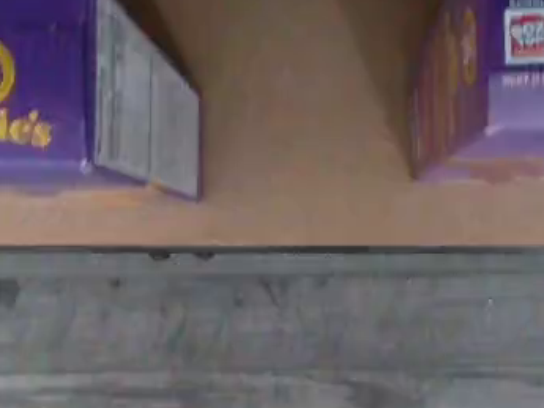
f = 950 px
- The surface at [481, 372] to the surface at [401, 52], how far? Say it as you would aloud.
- seven inches
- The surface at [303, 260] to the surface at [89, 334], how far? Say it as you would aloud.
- four inches
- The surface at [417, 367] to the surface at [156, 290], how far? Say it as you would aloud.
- five inches
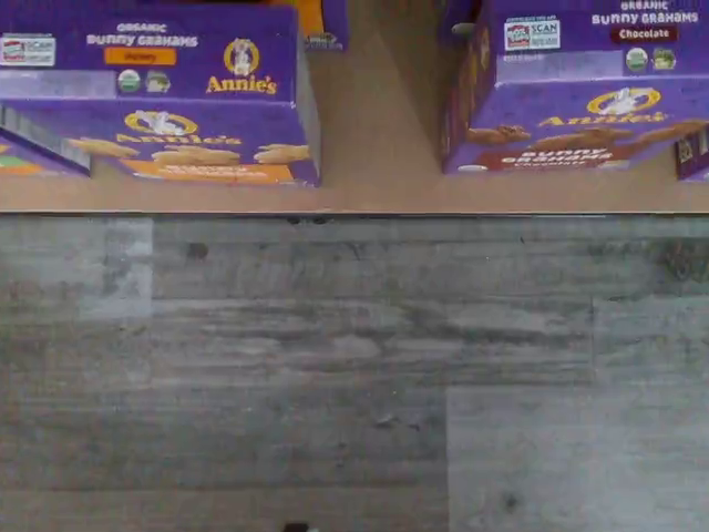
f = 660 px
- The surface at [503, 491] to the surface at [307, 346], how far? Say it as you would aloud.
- eight inches
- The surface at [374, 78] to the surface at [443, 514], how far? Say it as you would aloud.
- fourteen inches
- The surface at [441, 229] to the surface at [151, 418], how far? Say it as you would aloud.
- eleven inches
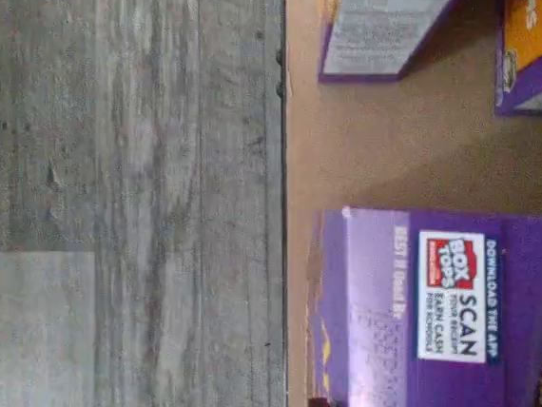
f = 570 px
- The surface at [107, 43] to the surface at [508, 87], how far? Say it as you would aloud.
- eleven inches
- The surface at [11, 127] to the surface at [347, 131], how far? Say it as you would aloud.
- ten inches
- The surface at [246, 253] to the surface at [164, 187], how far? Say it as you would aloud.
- three inches
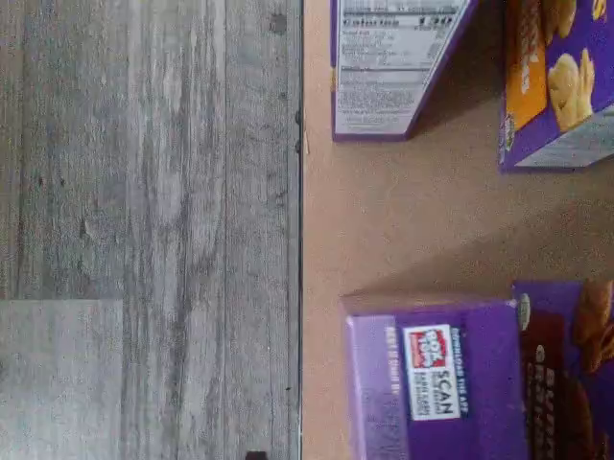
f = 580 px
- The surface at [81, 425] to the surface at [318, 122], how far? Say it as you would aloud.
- eleven inches
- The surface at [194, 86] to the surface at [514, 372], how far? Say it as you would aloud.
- fourteen inches
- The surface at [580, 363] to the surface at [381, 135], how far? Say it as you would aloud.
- seven inches
